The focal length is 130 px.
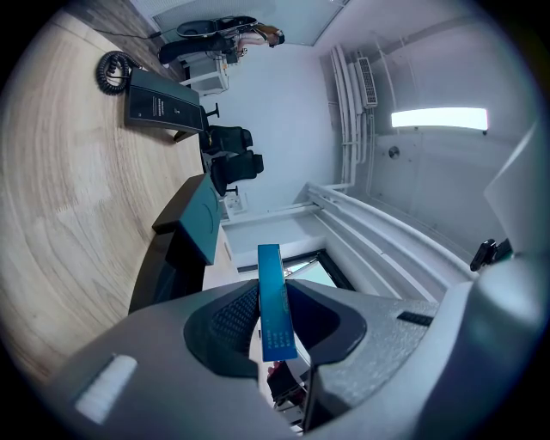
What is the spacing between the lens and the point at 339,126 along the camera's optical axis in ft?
7.419

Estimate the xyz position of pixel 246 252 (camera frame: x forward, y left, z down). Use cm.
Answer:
(169.6, 37.8, 46.5)

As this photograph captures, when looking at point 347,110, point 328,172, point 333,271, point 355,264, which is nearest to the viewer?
point 355,264

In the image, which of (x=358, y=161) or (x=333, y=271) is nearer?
(x=333, y=271)

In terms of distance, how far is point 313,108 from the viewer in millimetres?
2034

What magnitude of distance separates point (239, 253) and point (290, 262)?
2.398ft

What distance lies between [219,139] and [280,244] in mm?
1567

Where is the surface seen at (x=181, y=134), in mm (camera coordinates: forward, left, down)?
(275, 254, -229)

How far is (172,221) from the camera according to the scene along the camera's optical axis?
0.648ft

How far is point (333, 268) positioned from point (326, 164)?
2099mm

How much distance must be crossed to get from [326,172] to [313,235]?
1.578 meters

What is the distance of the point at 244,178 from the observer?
2286mm

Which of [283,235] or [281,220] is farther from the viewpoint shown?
[281,220]

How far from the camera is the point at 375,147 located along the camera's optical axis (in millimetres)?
1948

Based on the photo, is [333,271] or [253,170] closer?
[333,271]

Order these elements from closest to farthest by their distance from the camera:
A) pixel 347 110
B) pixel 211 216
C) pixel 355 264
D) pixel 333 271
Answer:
1. pixel 211 216
2. pixel 355 264
3. pixel 333 271
4. pixel 347 110

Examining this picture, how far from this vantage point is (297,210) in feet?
7.439

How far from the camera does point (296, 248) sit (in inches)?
70.78

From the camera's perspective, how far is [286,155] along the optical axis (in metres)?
2.339

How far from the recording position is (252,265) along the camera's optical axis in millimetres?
1782

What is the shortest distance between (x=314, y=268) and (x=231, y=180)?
201.7 cm

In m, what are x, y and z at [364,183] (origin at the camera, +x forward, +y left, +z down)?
(2.381, -1.916, -0.728)

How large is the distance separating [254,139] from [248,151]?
1.021 feet
